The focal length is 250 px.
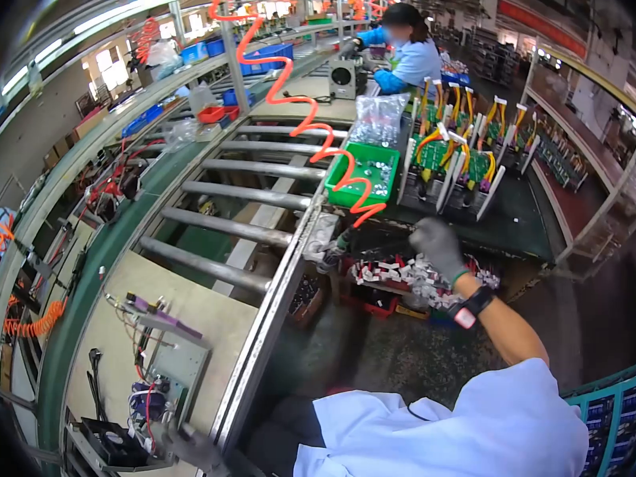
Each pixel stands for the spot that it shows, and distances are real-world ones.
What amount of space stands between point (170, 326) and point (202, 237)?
105.9cm

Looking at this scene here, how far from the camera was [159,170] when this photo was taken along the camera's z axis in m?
0.99

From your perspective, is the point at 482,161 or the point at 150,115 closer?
the point at 482,161

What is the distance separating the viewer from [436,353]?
108.5cm

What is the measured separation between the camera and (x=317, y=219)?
27.42 inches

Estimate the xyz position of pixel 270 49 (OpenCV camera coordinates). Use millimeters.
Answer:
(-562, -2057, 2046)

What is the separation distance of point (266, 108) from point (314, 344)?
4.412 ft

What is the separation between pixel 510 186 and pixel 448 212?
40.2 cm

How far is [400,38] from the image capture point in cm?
109.0

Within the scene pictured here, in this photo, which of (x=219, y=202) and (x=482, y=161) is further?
(x=219, y=202)

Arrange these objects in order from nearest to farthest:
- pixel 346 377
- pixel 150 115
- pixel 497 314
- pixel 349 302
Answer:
1. pixel 497 314
2. pixel 346 377
3. pixel 349 302
4. pixel 150 115

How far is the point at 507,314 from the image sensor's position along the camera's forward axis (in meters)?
0.32

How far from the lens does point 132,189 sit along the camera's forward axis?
83.6 cm

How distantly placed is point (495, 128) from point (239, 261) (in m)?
1.19

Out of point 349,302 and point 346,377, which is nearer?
point 346,377

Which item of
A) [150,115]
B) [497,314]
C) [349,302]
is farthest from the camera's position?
[150,115]

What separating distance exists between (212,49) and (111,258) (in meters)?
1.04

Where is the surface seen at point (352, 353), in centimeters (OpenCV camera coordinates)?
(17.2, 58.9, 114.1)

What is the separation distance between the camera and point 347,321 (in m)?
1.23

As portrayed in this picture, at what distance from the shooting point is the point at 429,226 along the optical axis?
1.532 ft

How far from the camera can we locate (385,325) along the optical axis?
47.33 inches

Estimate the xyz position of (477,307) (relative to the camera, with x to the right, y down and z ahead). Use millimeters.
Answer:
(285, 125, 357)

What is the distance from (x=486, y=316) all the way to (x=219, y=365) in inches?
22.04
